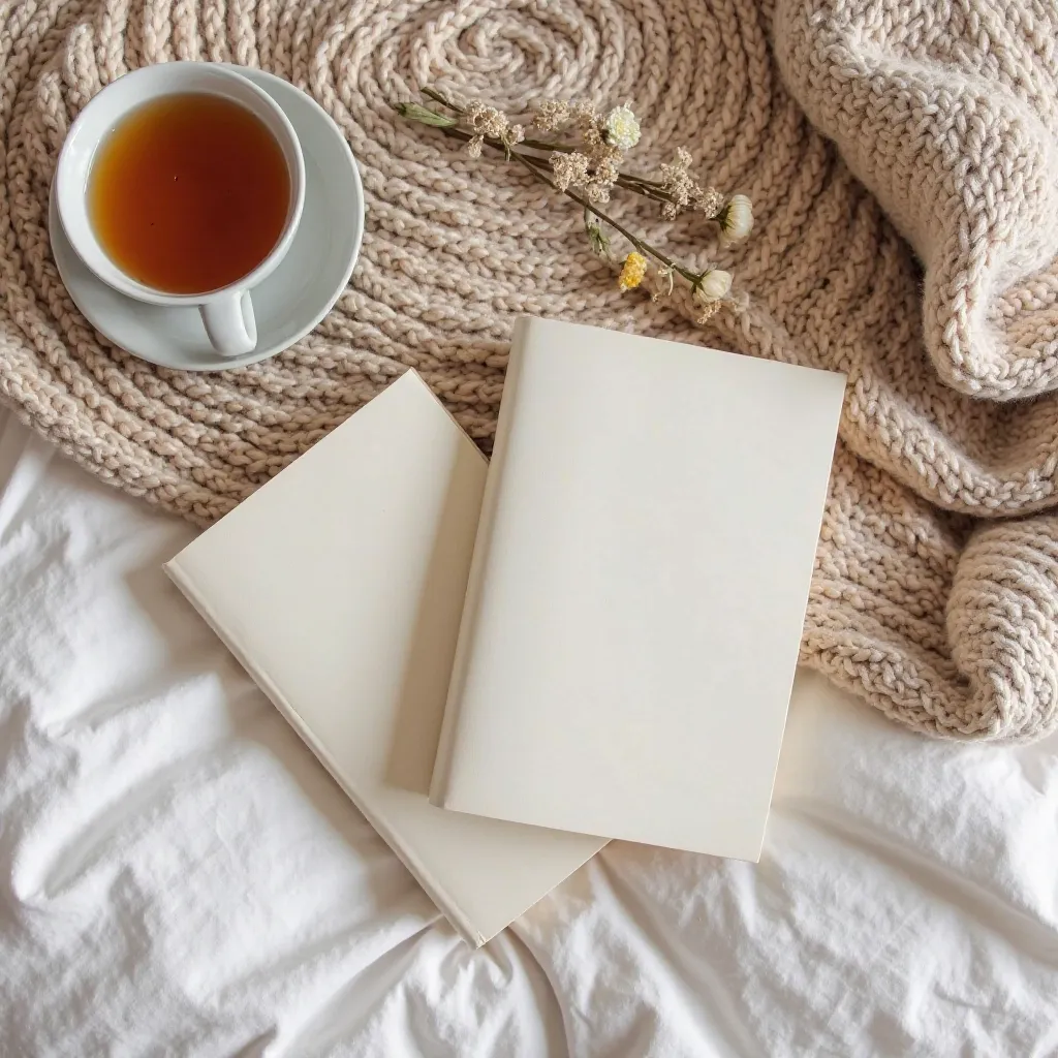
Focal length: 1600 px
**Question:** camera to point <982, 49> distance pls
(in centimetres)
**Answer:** 67.9

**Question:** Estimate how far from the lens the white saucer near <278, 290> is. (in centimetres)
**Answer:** 69.2

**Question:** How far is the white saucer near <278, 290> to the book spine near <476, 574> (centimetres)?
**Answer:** 15.1

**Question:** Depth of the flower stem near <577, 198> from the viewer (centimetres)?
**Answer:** 69.7

